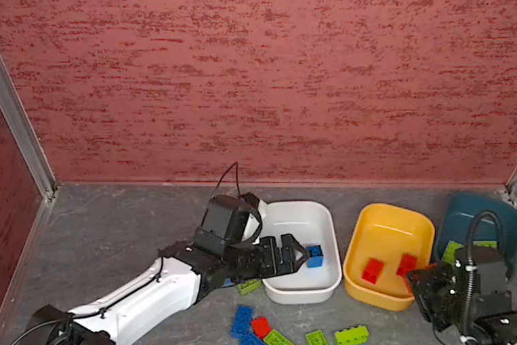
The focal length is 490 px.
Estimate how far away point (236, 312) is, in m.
0.998
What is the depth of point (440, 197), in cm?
123.7
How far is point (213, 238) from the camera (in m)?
0.712
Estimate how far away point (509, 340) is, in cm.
59.5
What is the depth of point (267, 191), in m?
1.233
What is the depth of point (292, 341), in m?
0.958
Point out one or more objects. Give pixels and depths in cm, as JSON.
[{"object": "green lego brick tilted", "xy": [279, 343], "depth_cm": 94.5}, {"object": "green lego brick", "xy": [358, 335], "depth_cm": 95.5}, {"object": "green lego brick upright", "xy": [318, 342], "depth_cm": 95.4}]
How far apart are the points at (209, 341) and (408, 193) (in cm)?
62.9
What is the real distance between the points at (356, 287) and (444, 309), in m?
0.256
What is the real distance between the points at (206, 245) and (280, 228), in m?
0.429
